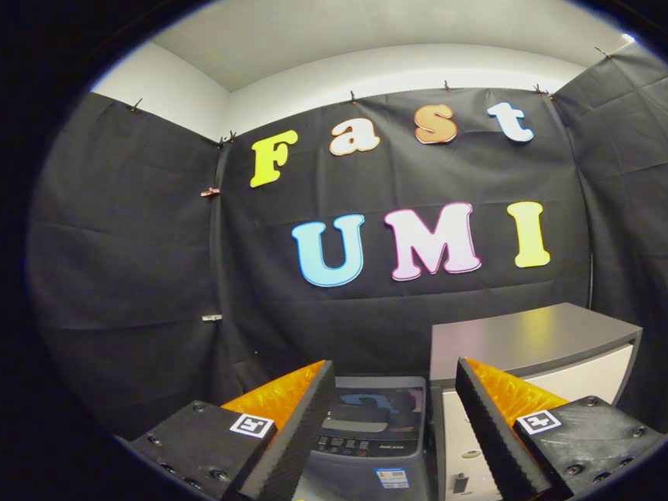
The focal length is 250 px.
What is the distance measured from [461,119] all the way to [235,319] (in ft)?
5.198

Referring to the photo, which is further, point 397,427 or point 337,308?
point 337,308

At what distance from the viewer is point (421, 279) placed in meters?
0.929

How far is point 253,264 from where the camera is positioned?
1188 millimetres

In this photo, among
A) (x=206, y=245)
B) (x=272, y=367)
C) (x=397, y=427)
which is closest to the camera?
(x=397, y=427)

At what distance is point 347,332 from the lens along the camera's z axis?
1004 millimetres

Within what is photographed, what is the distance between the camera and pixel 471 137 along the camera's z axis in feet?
2.990

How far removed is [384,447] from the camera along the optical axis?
14.17 inches

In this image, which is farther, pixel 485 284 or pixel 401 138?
pixel 401 138

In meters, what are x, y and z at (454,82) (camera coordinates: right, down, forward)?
(0.582, -1.108, 0.994)

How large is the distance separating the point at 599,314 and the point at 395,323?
0.750 m

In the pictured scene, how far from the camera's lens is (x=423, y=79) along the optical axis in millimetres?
1068

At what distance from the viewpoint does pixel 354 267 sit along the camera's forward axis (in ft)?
3.355

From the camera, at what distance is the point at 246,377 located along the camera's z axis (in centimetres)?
112.7

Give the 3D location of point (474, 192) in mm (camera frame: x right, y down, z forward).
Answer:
(557, -284, 885)

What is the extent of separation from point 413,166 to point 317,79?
1100mm

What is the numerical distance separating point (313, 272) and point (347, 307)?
0.734 feet
